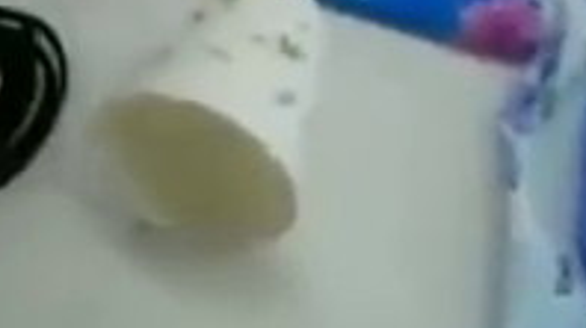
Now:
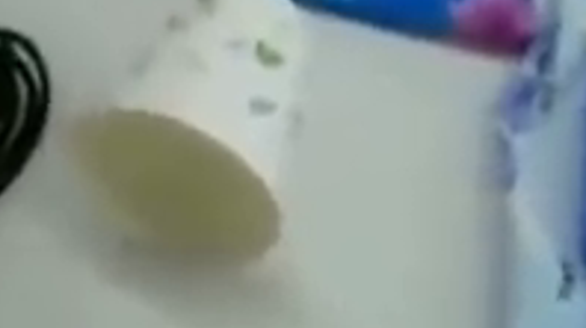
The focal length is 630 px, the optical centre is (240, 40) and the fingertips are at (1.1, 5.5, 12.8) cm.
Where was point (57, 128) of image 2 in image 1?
[76, 111]
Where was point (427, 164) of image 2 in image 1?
[434, 160]
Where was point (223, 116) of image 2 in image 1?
[247, 107]
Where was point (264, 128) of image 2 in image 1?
[287, 119]
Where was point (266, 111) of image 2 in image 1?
[288, 103]
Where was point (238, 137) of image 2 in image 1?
[262, 127]
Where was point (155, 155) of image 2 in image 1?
[177, 141]
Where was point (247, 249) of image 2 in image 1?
[261, 234]
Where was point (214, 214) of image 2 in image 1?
[233, 200]
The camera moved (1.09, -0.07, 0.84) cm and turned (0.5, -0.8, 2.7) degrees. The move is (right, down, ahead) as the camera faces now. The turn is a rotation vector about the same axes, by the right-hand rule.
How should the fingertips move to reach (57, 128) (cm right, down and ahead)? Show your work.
Same point in image 1: (76, 111)
Lens distortion: small
Corrected for the turn = (76, 111) rotated by (-0.5, 0.8, -2.7) degrees = (89, 124)
Shift in x = 89 - 57 = 32 px
Pixels from centre = 89 - 240 = -151 px
Depth = (focal length * move right - pixels from centre * move ahead) / shift = (630 * 1.09 - (-151) * 0.84) / 32 = (686.7 - (-126.84)) / 32 = 813.54 / 32 = 25.4 cm
Right of the camera ~ -7.7 cm
Down from the camera ~ 3.7 cm
From the fingertips = (right, down, depth) - fingertips = (-7.7, 3.7, 25.4) - (1.1, 5.5, 12.8) = (-8.8, -1.8, 12.6) cm
If I closed now, would that point be between the fingertips? no
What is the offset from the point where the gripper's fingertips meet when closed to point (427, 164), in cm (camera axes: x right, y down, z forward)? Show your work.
Same point in image 1: (434, 160)
Lens distortion: small
Corrected for the turn = (434, 160) rotated by (-0.5, 0.8, -2.7) degrees = (450, 157)
Shift in x = 450 - 427 = 23 px
Pixels from centre = 450 - 240 = 210 px
Depth = (focal length * move right - pixels from centre * move ahead) / shift = (630 * 1.09 - 210 * 0.84) / 23 = (686.7 - 176.4) / 23 = 510.3 / 23 = 22.2 cm
Right of the camera ~ 6.9 cm
Down from the camera ~ 4.6 cm
From the fingertips = (right, down, depth) - fingertips = (6.9, 4.6, 22.2) - (1.1, 5.5, 12.8) = (5.8, -0.9, 9.4) cm
If I closed now, would that point be between the fingertips? no
